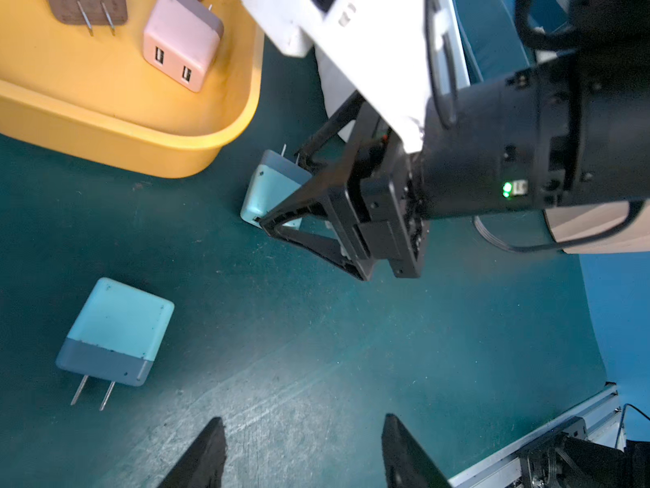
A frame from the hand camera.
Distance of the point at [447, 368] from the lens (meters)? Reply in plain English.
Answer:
Approximately 0.301 metres.
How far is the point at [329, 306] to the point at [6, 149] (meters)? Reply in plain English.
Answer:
roughly 0.223 metres
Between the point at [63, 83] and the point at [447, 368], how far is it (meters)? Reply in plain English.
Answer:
Approximately 0.388 metres.
